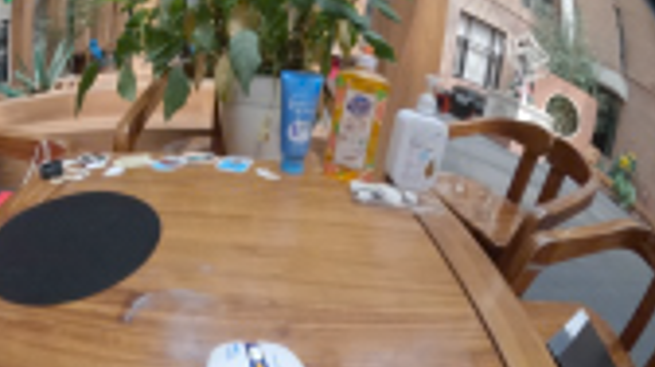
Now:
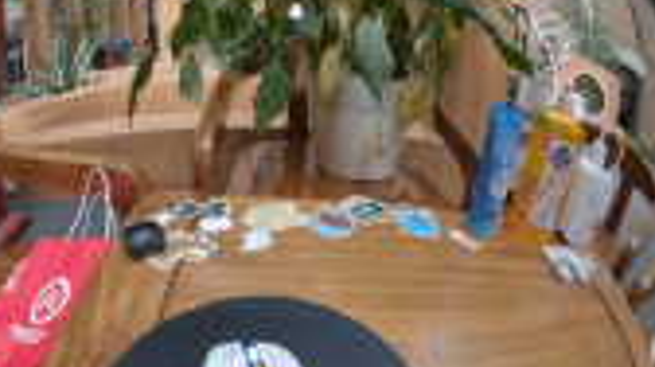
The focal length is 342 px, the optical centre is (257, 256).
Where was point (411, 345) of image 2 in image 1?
[172, 214]
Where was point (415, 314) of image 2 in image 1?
[187, 202]
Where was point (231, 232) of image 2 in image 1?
[102, 168]
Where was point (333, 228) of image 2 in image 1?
[166, 166]
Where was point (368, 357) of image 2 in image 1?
[139, 215]
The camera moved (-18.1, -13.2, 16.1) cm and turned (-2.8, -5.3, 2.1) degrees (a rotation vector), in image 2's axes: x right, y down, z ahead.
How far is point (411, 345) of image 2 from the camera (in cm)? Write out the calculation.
In image 1: (172, 214)
Lens distortion: too large to triangulate
Estimated depth ≈ 23.3 cm
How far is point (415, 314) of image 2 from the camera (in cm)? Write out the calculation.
In image 1: (187, 202)
Lens distortion: too large to triangulate
Estimated depth ≈ 25.8 cm
